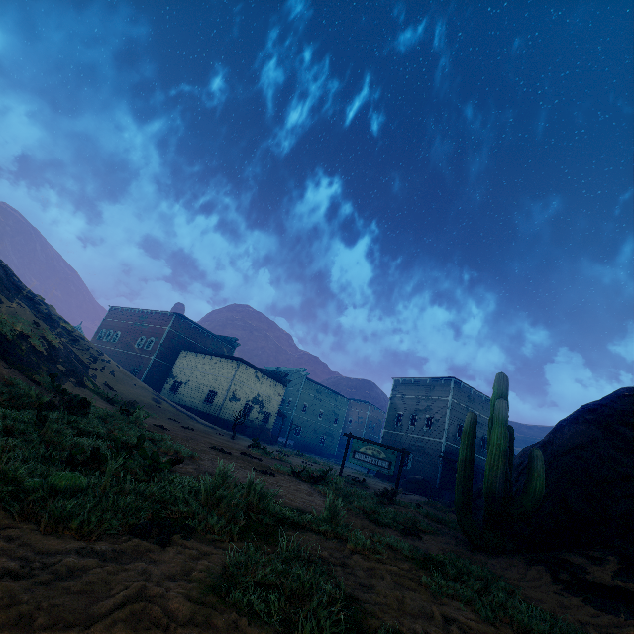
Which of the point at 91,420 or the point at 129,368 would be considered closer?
the point at 91,420

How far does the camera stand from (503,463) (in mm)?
6879

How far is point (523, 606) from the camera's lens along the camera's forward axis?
3.94 m

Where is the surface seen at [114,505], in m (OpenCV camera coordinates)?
(-1.76, 1.64, 2.76)

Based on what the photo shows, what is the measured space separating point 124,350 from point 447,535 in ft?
146

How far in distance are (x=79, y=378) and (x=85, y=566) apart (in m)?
16.9

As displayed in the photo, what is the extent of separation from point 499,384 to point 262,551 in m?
7.37

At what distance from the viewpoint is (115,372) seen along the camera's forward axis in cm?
2184

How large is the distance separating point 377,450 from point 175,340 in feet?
108

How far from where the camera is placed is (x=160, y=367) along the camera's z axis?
39312 mm

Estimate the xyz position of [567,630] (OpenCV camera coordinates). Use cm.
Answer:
(276, 346, 349)

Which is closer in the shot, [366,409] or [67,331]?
[67,331]

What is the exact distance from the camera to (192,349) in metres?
43.1

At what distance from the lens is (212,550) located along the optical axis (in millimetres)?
2809

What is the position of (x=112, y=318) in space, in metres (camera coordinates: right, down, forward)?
(-30.29, 0.22, 46.94)

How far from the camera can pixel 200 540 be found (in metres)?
2.99

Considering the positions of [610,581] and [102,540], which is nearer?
[102,540]

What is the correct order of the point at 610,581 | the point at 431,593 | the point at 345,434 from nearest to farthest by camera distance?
the point at 431,593
the point at 610,581
the point at 345,434

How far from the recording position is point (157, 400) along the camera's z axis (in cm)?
2214

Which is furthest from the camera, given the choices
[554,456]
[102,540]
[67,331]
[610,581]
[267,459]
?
[67,331]

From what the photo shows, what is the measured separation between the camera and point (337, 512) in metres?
5.11

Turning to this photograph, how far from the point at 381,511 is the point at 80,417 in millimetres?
7279

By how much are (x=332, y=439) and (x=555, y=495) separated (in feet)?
174
